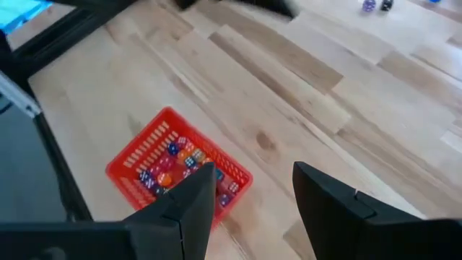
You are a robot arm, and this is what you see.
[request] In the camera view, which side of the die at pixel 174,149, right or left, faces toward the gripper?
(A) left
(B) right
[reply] (B) right
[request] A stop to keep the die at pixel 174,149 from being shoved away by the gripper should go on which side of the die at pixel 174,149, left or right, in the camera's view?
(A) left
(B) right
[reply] (A) left
